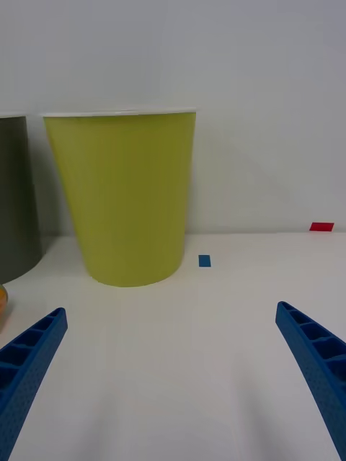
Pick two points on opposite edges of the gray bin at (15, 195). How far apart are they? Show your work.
Actual span ≈ 23.0 cm
Edge pixels: (21, 116), (21, 275)
Span in pixels = 275 - 116 = 159 px
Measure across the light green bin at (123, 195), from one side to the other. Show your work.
Actual span ≈ 16.7 cm
Edge pixels: (66, 201), (188, 195)
Span in pixels = sqrt((188 - 66)^2 + (201 - 195)^2) = 122 px
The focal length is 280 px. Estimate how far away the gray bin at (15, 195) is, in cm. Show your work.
Depth = focal length * actual span / span in pixels = 280 * 23.0 / 159 = 40.5 cm
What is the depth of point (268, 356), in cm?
29.0
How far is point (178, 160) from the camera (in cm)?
34.2
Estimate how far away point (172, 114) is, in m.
0.30
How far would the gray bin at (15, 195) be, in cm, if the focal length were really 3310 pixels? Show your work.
Depth = focal length * actual span / span in pixels = 3310 * 23.0 / 159 = 478.8 cm
